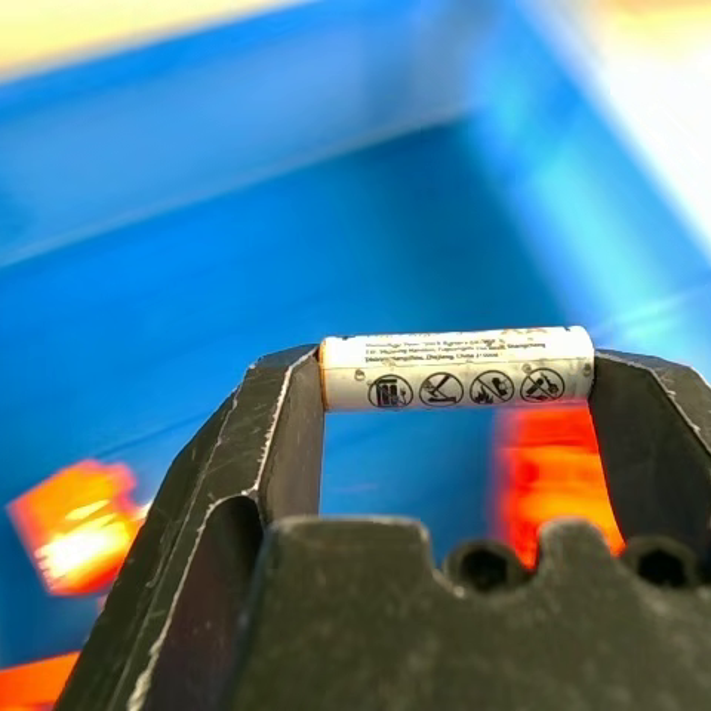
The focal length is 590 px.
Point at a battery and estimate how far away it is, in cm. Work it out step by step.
Pixel: (455, 371)
Opposite edges: (322, 375), (593, 363)
Span in pixels = sqrt((593 - 322)^2 + (375 - 363)^2) = 271 px
Real span: about 4.6 cm
Depth = focal length * real span / span in pixels = 590 * 4.6 / 271 = 10.0 cm
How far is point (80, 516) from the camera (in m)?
0.164
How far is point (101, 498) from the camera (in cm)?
16.7
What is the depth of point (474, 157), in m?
0.239
